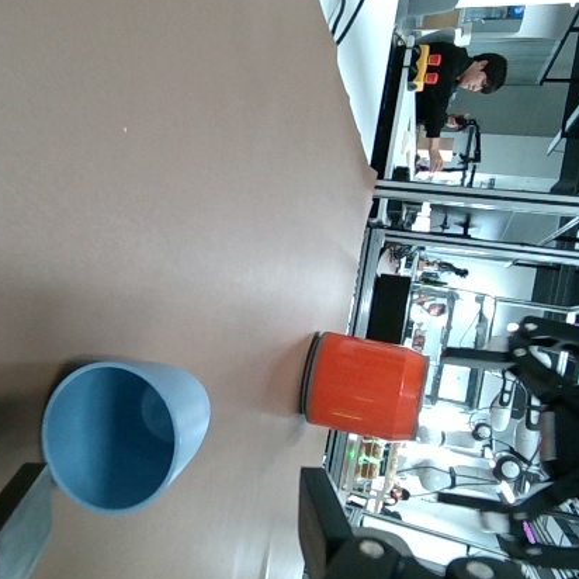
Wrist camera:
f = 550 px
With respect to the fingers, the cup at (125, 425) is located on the left.
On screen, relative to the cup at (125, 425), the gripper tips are lower.
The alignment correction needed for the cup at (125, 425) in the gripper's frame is 4.6 cm left and 3.8 cm down.
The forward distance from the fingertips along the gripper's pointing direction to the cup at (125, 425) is 19.8 cm.
